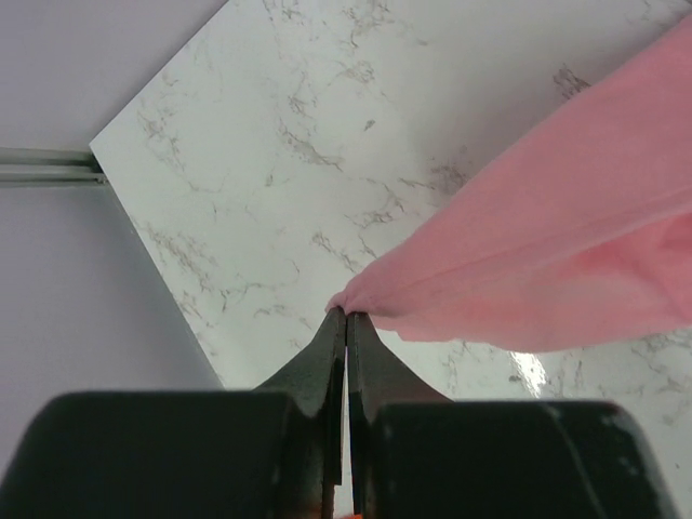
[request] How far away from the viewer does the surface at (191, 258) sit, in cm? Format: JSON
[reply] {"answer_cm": 45.8}
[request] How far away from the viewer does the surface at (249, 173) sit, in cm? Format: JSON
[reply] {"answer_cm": 41.4}
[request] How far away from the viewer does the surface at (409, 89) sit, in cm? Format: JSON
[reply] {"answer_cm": 34.7}
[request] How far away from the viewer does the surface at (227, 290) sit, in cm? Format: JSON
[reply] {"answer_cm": 44.8}
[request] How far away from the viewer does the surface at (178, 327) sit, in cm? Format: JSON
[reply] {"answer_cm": 51.0}
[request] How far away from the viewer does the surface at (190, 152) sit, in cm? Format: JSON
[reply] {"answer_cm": 43.3}
